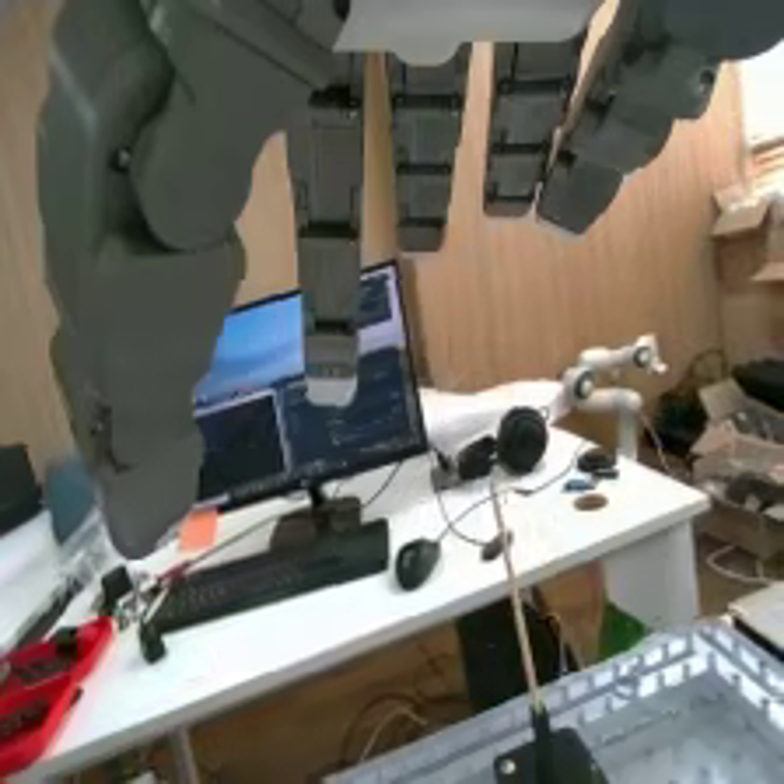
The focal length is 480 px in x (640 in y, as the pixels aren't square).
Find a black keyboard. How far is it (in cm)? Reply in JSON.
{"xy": [337, 558], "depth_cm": 88.1}
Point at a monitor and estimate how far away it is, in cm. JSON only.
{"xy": [264, 435], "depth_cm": 104.0}
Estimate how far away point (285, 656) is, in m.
0.69
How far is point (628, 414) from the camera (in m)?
2.63
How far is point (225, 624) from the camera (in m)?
0.81
